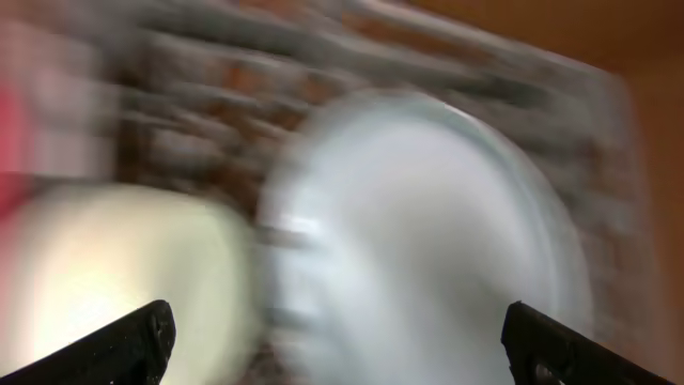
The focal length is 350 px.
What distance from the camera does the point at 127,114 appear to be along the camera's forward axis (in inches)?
9.20

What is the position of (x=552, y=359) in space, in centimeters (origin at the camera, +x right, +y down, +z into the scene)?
(4.7, 3.7, 7.5)

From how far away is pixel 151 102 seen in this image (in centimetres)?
24.1

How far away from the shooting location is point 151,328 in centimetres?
8.3

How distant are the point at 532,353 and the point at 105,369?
0.09 metres

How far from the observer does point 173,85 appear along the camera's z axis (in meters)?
0.25

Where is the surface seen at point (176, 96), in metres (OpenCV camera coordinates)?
(-0.116, -0.068, 0.248)

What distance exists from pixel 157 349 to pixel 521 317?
0.301 feet

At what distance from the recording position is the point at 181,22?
0.25m

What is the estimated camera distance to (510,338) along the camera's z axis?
0.302ft

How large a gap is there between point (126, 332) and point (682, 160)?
46.2 cm

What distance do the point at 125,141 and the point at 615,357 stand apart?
0.868 ft

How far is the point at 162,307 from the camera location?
9.0 cm

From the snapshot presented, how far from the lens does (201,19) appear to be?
9.83 inches

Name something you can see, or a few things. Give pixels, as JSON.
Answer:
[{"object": "plate", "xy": [428, 235]}, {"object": "green bowl", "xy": [118, 278]}]
